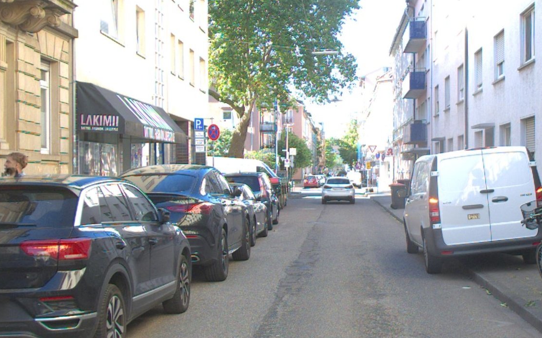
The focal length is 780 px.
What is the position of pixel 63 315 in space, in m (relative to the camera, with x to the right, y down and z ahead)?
(-1.54, 1.04, 5.98)

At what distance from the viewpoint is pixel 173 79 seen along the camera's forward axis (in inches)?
1225

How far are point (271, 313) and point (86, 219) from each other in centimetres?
311

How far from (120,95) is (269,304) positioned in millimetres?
13740

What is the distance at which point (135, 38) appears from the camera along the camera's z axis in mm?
25351

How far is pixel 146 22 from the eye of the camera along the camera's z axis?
2688cm

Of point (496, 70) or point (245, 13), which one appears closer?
point (496, 70)

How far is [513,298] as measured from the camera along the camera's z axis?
9.35m

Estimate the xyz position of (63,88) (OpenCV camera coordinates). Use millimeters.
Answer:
(-4849, -1804, 18989)

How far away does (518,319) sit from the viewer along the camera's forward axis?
8.34m

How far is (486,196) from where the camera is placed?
38.4 feet

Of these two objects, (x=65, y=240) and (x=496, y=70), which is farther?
(x=496, y=70)

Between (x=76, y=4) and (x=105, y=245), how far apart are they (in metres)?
14.4

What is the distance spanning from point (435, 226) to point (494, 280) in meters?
1.27

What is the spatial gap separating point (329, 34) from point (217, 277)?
45.5m

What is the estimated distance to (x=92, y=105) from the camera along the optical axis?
2008 centimetres

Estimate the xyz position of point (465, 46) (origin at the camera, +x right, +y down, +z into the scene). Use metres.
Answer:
(7.73, -4.66, 30.53)

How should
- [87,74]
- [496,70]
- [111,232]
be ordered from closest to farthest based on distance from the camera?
[111,232] → [87,74] → [496,70]

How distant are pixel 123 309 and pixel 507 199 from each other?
6.88 metres

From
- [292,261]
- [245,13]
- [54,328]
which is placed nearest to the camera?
[54,328]

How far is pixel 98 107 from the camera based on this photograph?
2005 centimetres

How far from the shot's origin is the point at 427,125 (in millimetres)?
43485

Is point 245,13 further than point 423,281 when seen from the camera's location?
Yes
